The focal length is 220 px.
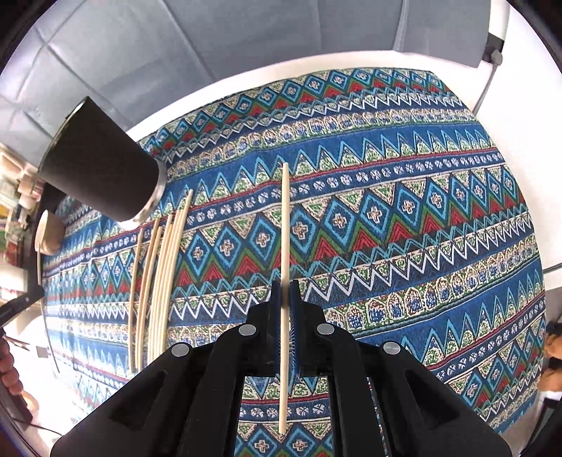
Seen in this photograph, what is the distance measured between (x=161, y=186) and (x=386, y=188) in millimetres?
297

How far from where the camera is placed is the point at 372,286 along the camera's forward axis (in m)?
0.187

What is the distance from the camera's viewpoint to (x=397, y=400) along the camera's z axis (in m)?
0.042

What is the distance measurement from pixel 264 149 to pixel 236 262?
0.474ft

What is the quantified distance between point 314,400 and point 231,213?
0.722 feet

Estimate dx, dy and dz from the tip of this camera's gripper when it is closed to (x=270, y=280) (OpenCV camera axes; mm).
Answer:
(-11, 10, 84)

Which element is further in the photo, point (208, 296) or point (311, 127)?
point (311, 127)

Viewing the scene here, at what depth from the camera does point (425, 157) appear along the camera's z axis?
207mm

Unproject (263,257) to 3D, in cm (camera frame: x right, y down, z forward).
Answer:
(-1.7, 2.4, 22.2)

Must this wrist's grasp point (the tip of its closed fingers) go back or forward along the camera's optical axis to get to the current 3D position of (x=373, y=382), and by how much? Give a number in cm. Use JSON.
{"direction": "back", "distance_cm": 6.9}

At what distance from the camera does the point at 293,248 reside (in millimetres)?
217

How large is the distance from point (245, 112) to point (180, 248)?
0.711 feet

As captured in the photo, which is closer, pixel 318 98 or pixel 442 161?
pixel 442 161

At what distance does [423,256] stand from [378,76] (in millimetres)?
281

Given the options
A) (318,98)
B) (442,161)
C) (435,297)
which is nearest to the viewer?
(435,297)

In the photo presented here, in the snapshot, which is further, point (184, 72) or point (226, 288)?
point (184, 72)

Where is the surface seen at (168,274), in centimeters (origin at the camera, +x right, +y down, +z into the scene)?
(-13.9, 5.1, 24.1)

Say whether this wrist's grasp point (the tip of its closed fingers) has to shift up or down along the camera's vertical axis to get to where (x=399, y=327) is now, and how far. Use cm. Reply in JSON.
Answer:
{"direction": "down", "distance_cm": 5.2}

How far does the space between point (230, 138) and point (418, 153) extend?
0.250 m

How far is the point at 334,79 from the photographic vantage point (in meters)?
0.265

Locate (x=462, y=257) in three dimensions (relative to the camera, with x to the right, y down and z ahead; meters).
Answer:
(0.194, 0.026, 0.168)

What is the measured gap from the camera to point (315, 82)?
0.891ft

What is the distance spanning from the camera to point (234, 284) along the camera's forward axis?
0.220m

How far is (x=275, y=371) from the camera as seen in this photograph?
66mm

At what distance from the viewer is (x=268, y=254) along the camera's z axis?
22.1 cm

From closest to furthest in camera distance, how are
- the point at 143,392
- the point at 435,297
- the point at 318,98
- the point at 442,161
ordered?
1. the point at 143,392
2. the point at 435,297
3. the point at 442,161
4. the point at 318,98

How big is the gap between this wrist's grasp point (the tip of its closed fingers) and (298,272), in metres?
0.081
